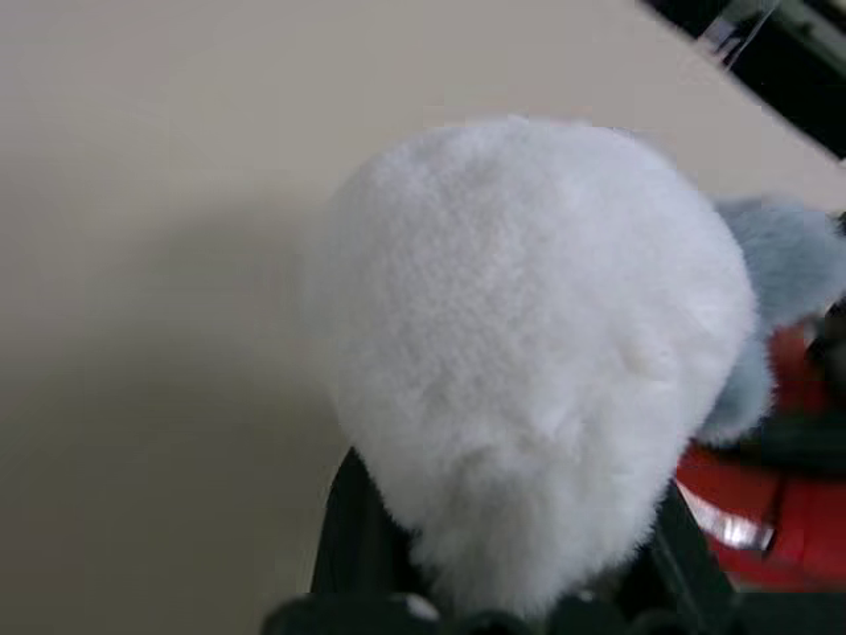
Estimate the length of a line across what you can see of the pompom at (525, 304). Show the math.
Real size ≈ 5.6 cm
Endpoints: (371, 160), (683, 452)
Apparent size = sqrt((683 - 371)^2 + (452 - 160)^2) = 427 px
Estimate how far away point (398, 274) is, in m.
0.06
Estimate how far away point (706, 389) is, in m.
0.06
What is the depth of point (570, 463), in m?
0.06
